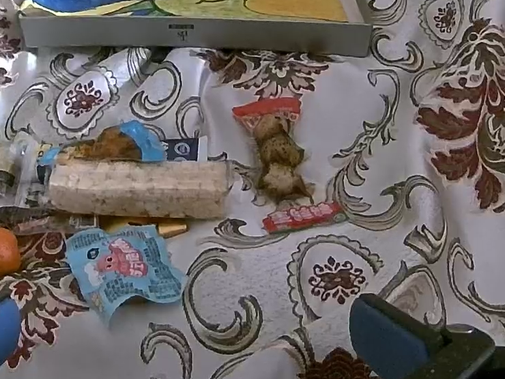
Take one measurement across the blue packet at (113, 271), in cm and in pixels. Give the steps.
Real size ≈ 6.4 cm
Opposite edges: (77, 283), (169, 253)
Size in the image = √((169 - 77)² + (283 - 253)²) = 97 px
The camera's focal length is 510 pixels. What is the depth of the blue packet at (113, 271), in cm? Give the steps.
Depth = focal length · real size / size in the image = 510 · 6.4 / 97 = 33.6 cm
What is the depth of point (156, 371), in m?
0.267
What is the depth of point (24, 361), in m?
0.273
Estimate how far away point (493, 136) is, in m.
0.337
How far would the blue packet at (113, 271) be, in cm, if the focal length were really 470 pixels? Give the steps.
Depth = focal length · real size / size in the image = 470 · 6.4 / 97 = 31.0 cm
